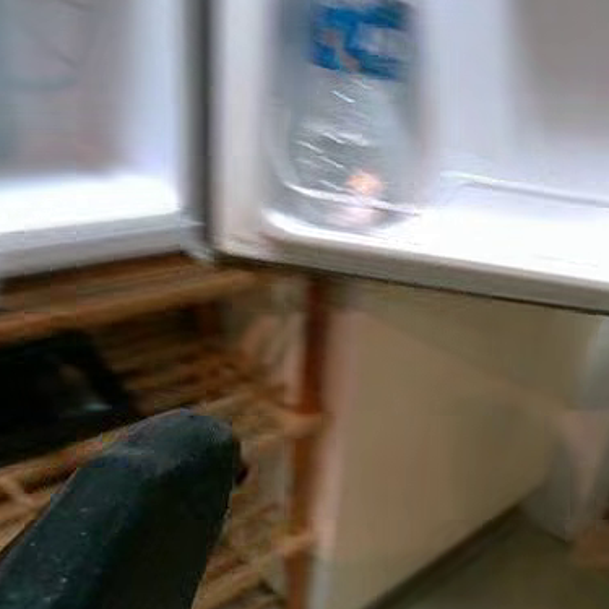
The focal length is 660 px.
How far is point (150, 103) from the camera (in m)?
0.56
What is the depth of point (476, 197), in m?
0.49
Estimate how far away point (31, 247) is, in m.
0.48
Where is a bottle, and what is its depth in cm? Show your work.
Location: (349, 138)
Opposite edges: (296, 114), (400, 114)
Size in the image = 400 − 296 = 104 px
Actual size ≈ 6.9 cm
Depth = focal length × actual size / size in the image = 660 × 6.9 / 104 = 43.8 cm
